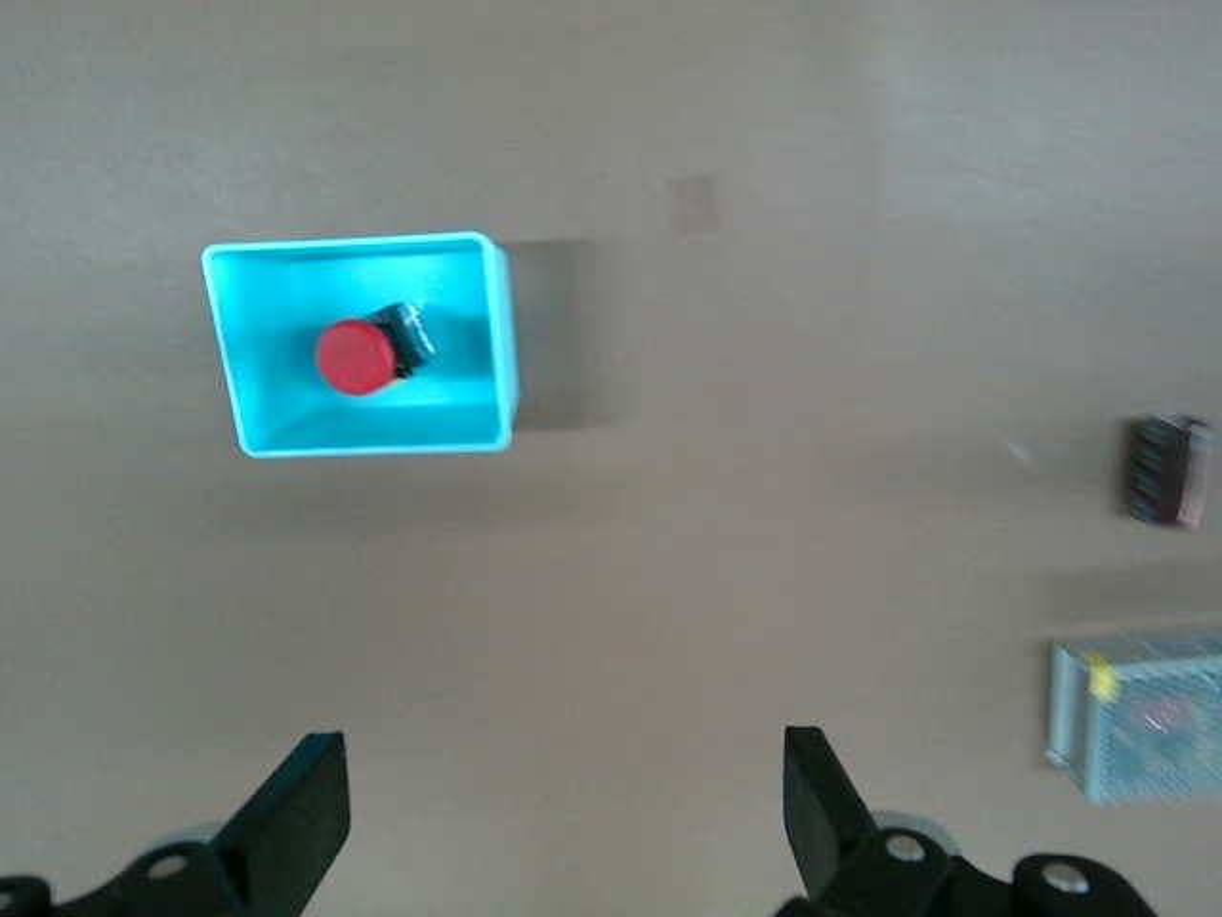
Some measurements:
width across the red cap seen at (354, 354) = 39 mm
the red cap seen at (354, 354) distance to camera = 367 mm
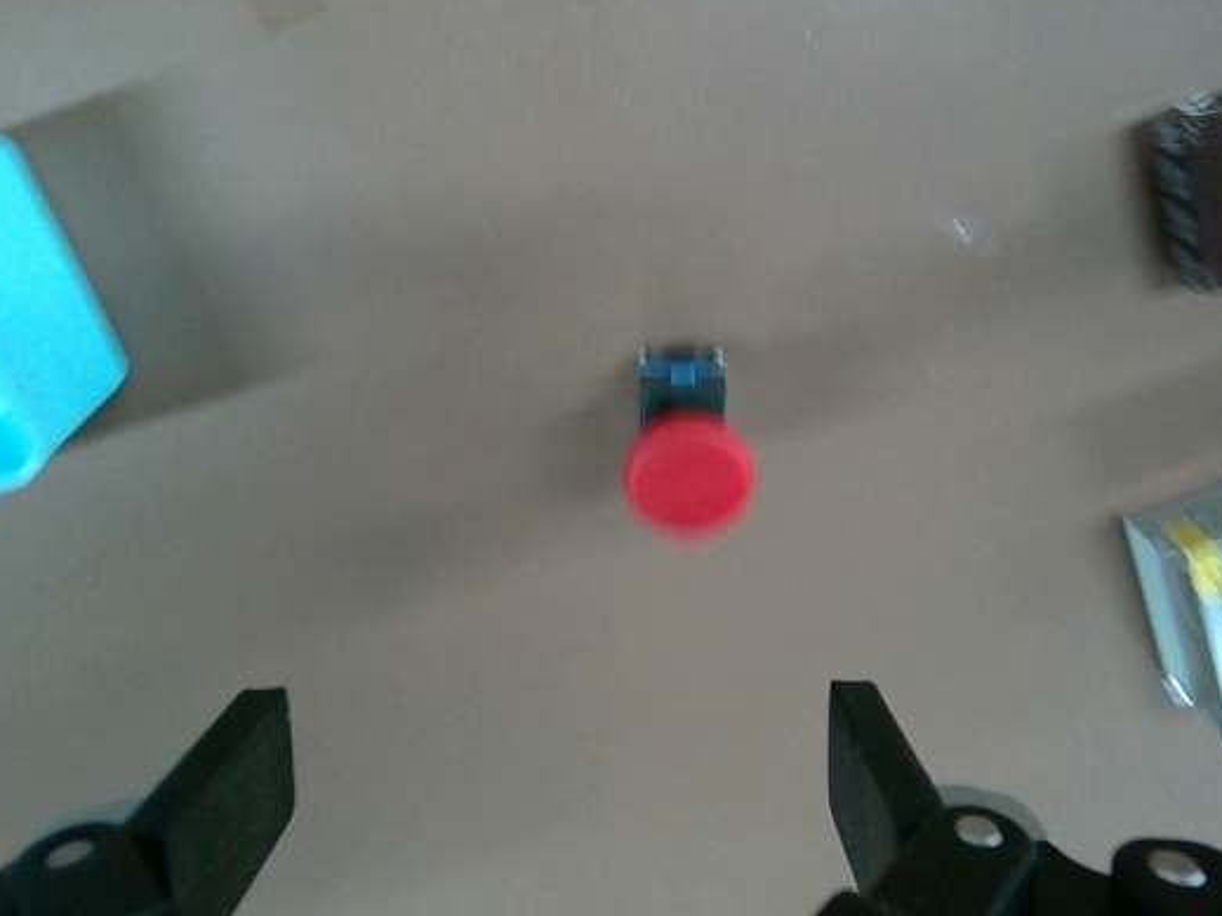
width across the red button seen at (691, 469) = 38 mm
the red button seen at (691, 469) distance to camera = 270 mm
